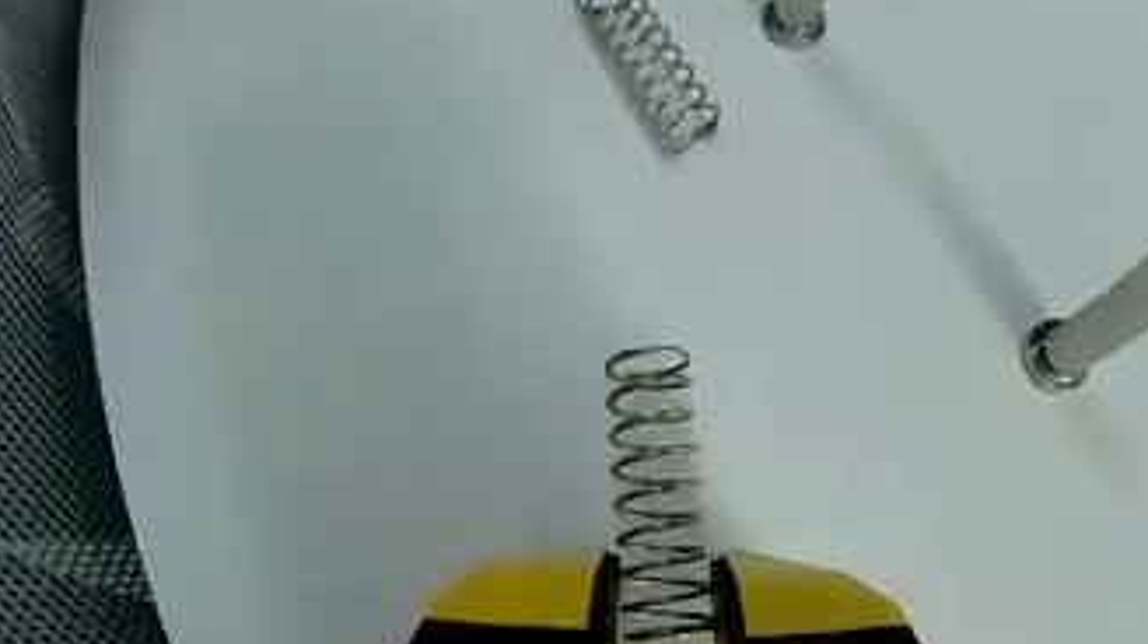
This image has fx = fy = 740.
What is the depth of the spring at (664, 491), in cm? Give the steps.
Physical size ≈ 1.6 cm
Edge pixels: (612, 497), (696, 489)
Size in the image = √((696 - 612)² + (497 - 489)²) = 84 px
Depth = focal length · physical size / size in the image = 740 · 1.6 / 84 = 14.1 cm
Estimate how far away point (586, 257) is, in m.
0.160
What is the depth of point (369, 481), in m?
0.136
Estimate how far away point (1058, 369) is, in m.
0.143
